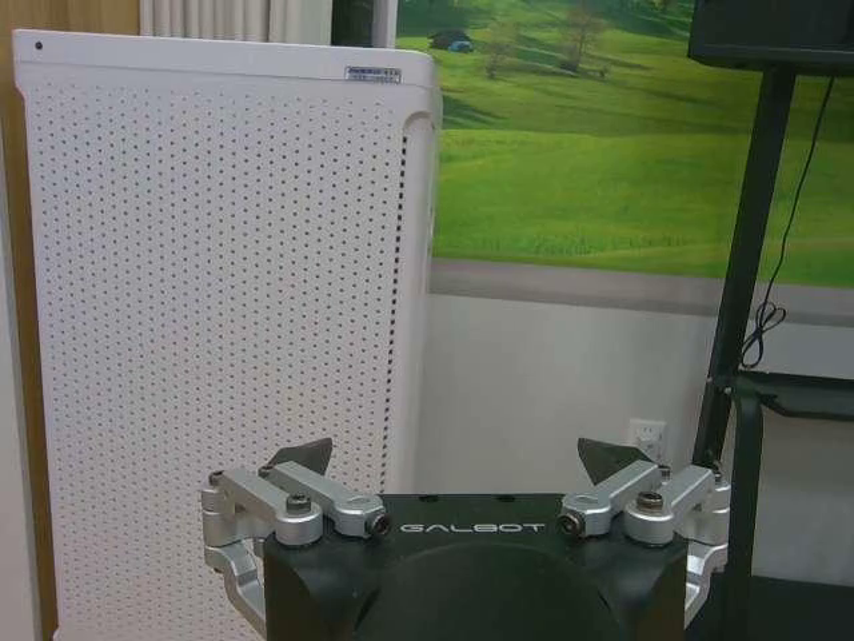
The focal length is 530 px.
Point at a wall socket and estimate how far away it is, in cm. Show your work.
Position in the image: (647, 434)
Endpoints: (627, 441), (665, 441)
Size in pixels = 665 − 627 = 38 px
Real size ≈ 8.5 cm
Distance = focal length × real size ÷ size in pixels = 530 × 8.5 ÷ 38 = 118.6 cm
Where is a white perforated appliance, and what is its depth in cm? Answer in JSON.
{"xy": [232, 192], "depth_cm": 70.2}
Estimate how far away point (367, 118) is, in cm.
66.6
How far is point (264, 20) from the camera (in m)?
1.010
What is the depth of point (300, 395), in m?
0.747
